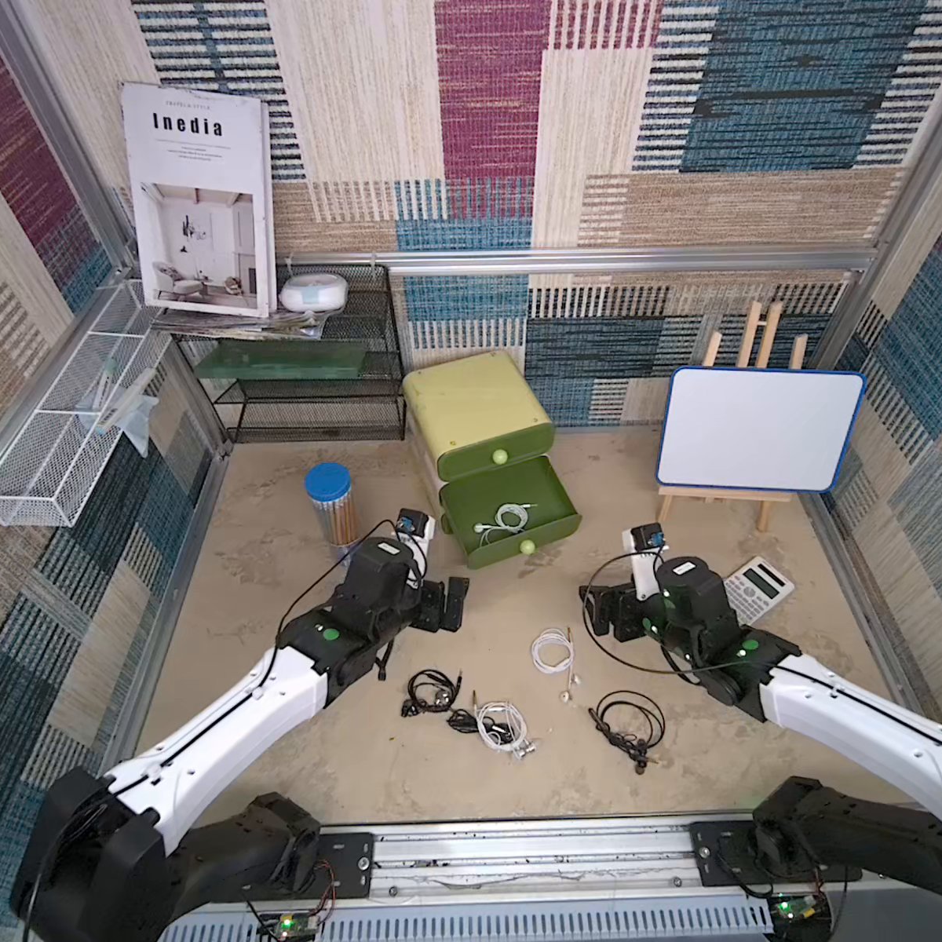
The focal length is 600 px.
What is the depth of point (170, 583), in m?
1.071
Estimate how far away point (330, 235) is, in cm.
94.1
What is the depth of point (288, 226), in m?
0.923
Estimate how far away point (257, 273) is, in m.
0.830
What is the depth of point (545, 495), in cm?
102.6
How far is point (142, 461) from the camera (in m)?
1.001
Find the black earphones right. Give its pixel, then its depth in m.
(633, 721), 0.867 m
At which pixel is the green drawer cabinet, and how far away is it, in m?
(483, 436), 0.924 m
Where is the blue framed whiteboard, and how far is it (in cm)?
(790, 430), 96.4 cm
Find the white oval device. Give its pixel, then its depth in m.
(312, 293), 0.883 m
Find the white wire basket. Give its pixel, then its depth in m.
(45, 471), 0.719 m
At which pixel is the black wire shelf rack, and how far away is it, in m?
(345, 384), 1.165 m
